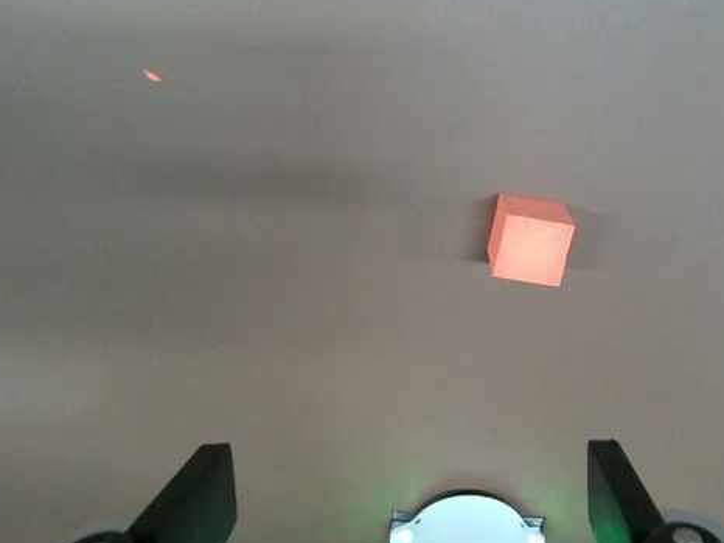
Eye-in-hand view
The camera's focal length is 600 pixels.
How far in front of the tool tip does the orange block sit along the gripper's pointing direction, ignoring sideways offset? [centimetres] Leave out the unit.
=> 36
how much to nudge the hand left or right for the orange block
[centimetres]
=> 8 right
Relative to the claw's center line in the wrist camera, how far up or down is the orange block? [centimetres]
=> 2 up
